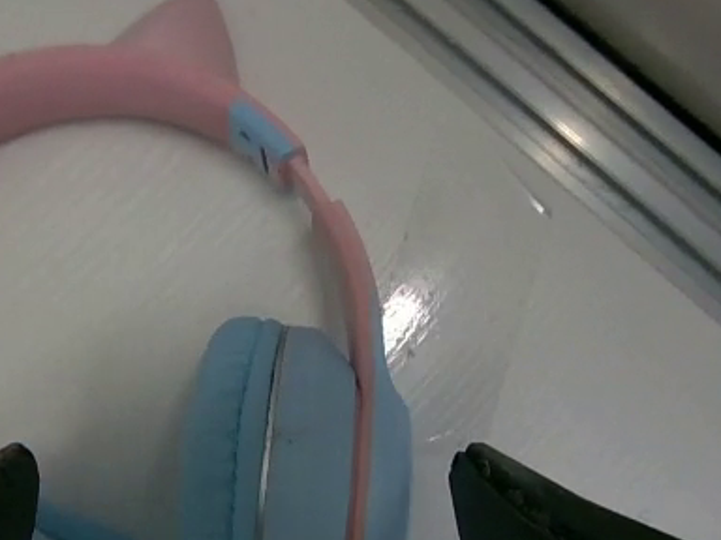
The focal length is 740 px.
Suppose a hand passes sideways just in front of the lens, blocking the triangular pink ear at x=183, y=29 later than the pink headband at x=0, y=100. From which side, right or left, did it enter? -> Left
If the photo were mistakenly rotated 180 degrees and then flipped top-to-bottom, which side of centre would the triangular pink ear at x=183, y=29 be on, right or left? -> Right
